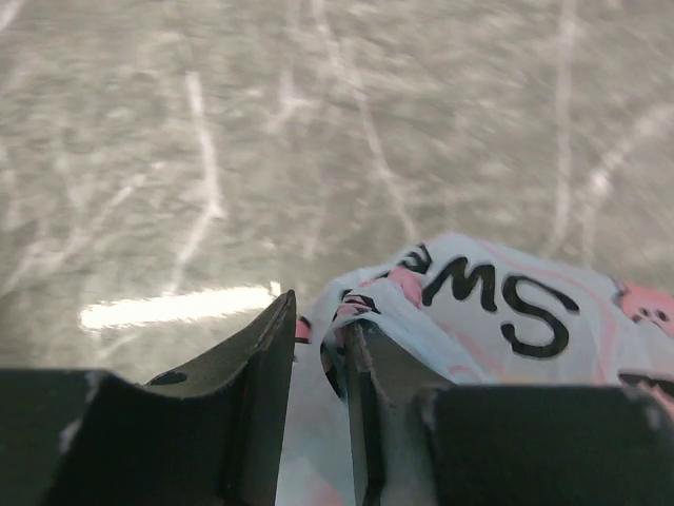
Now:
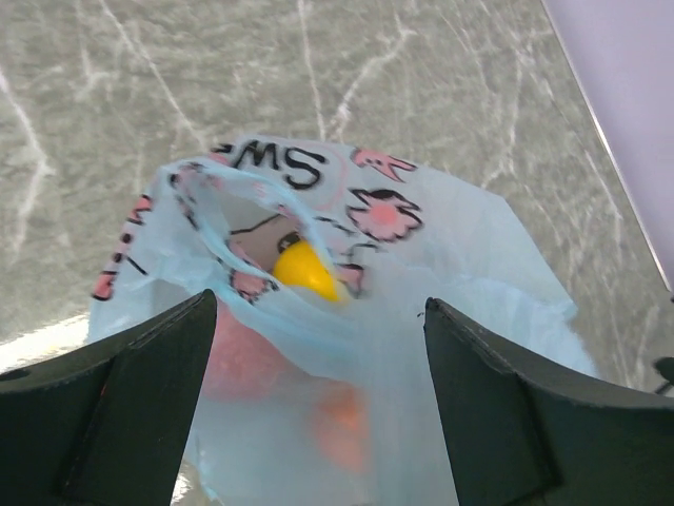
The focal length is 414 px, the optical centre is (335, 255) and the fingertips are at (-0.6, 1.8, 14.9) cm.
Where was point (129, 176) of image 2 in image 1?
[302, 233]
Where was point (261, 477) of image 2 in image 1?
out of view
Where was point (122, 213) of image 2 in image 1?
[287, 277]
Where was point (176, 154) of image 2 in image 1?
[364, 213]
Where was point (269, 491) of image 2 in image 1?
out of view
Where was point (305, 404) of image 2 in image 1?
out of view
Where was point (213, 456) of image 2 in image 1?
out of view
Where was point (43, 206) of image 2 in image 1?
[204, 254]
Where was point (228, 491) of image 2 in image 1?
out of view
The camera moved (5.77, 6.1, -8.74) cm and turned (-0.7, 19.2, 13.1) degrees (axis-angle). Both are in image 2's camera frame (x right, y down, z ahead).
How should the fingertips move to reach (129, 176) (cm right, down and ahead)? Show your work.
Match in image 1: (302, 233)
Lens distortion: small
Without the rotation = (302, 233) rotated by (0.7, -19.2, -13.1) degrees = (149, 251)
Disparity in y = 251 - 176 = 75 px
Pixels from centre = 251 - 255 = -4 px
Depth = (focal length * move down - pixels from centre * move ahead) / disparity = (414 * 6.1 - (-4) * (-8.74)) / 75 = (2525.4 - 34.96) / 75 = 2490.44 / 75 = 33.2 cm
Right of the camera ≈ -16.7 cm
Down from the camera ≈ -6.4 cm
From the fingertips = (right, down, depth) - fingertips = (-16.7, -6.4, 33.2) - (-0.6, 1.8, 14.9) = (-16.1, -8.2, 18.3) cm
Between the fingers? no
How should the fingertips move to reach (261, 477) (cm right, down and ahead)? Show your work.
Match in image 1: out of view, so can't triangulate
Depth by eye ≈ 30.8 cm
Right of the camera = (x - centre x) * depth / focal length = (261 - 335) * 30.8 / 414 = -5.5 cm
Down from the camera = (y - centre y) * depth / focal length = (477 - 255) * 30.8 / 414 = 16.5 cm
From the fingertips = (right, down, depth) - fingertips = (-5.5, 16.5, 30.8) - (-0.6, 1.8, 14.9) = (-4.9, 14.7, 15.9) cm
Between the fingers? no
